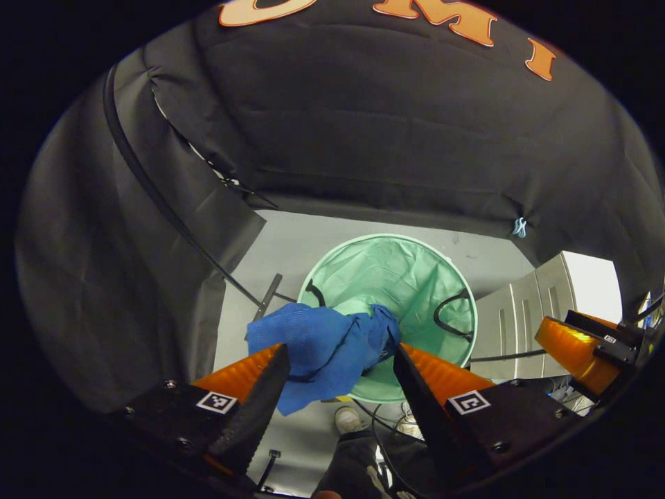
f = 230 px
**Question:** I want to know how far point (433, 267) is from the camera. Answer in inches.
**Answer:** 20.2

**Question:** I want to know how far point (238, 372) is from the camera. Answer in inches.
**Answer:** 3.9

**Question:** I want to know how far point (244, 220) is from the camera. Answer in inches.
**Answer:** 37.5

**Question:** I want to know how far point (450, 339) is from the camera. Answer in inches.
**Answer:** 16.7

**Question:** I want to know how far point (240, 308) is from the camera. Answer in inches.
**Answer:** 32.4

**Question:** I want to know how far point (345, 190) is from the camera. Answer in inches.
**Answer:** 34.9

